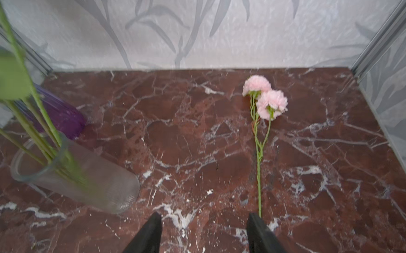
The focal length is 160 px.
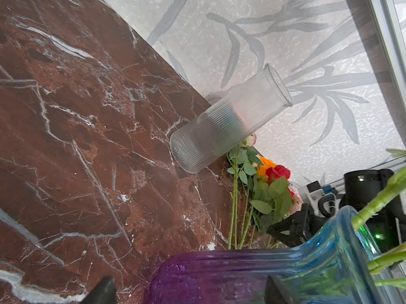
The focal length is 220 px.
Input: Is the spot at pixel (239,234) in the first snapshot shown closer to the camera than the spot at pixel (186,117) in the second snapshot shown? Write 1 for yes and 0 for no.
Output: 1
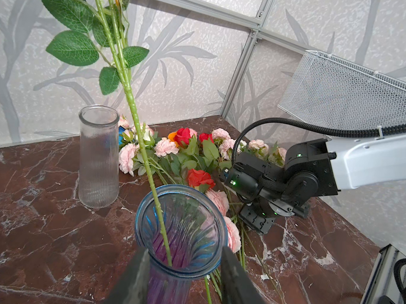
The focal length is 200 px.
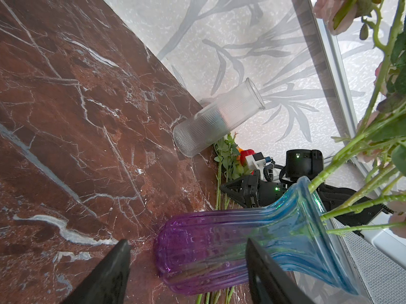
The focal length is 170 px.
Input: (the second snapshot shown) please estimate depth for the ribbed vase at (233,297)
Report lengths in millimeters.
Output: 185
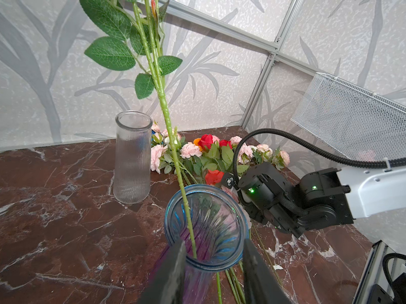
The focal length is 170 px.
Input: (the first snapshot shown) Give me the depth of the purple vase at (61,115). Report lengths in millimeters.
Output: 417
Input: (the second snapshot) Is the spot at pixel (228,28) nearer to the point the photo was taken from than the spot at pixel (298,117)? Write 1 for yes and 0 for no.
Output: 1
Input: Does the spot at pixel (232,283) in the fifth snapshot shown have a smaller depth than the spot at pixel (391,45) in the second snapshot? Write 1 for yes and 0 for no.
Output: 1
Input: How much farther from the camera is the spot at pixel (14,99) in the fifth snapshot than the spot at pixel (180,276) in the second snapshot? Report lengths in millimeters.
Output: 217
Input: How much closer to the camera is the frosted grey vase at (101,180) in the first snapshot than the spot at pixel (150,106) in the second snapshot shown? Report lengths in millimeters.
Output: 142
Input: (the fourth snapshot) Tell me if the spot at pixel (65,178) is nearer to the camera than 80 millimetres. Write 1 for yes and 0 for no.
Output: 0
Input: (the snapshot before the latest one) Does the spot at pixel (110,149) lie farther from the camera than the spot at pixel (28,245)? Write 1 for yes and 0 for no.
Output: 1
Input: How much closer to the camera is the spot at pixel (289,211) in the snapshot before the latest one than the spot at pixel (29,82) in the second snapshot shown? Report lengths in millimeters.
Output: 82
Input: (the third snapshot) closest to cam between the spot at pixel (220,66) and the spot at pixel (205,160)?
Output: spot at pixel (205,160)
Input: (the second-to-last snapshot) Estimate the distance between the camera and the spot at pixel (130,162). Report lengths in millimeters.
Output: 283
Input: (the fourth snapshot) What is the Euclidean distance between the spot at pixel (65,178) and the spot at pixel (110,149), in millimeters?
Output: 77
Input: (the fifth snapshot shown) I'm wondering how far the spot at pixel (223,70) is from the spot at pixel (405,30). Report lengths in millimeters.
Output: 567
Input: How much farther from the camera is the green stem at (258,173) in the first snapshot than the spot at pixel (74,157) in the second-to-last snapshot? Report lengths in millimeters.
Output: 137
